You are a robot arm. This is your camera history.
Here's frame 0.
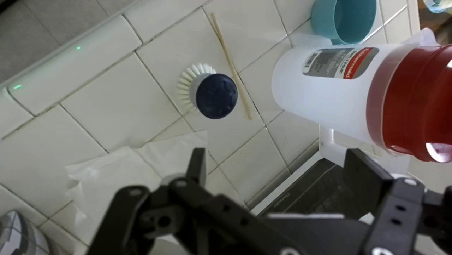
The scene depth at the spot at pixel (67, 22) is 42.2 inches.
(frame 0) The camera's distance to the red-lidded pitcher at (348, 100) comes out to 12.0 inches.
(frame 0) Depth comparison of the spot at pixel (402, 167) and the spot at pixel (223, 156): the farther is the spot at pixel (223, 156).
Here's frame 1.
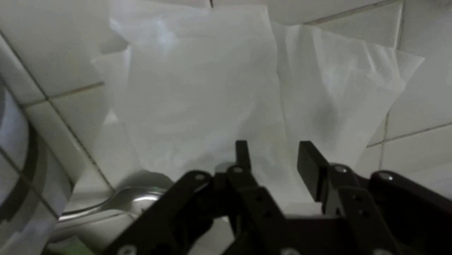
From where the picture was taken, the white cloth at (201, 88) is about 6.4 inches away.
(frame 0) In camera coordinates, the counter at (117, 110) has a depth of 13.5 inches.
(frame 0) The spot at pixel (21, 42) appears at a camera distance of 40.4 inches.
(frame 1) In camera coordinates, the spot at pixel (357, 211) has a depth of 3.5 inches.
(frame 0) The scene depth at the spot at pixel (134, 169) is 14.5 inches.
